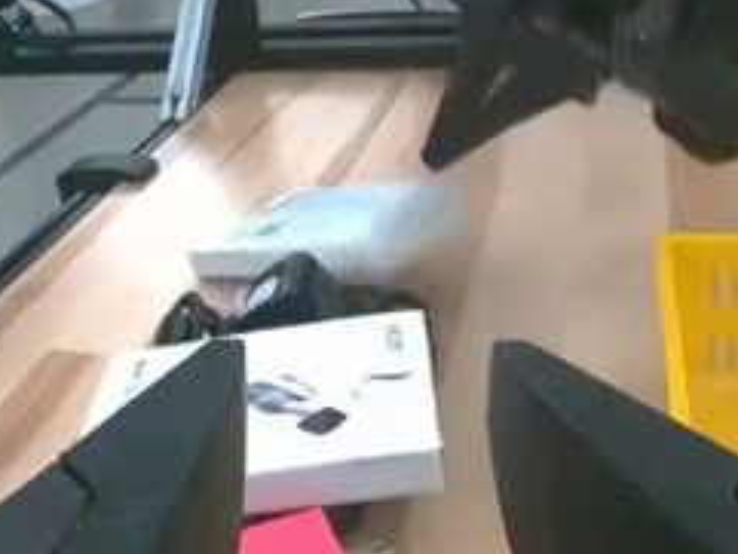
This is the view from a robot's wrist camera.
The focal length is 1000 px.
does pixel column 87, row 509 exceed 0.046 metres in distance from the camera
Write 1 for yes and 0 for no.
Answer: 1
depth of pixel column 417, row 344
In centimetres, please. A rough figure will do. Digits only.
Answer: 35
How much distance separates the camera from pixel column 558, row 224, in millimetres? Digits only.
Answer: 518
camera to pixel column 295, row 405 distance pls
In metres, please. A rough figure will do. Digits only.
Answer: 0.32
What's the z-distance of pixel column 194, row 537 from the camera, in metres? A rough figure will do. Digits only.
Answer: 0.08
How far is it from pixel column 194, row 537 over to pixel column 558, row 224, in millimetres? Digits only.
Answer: 457
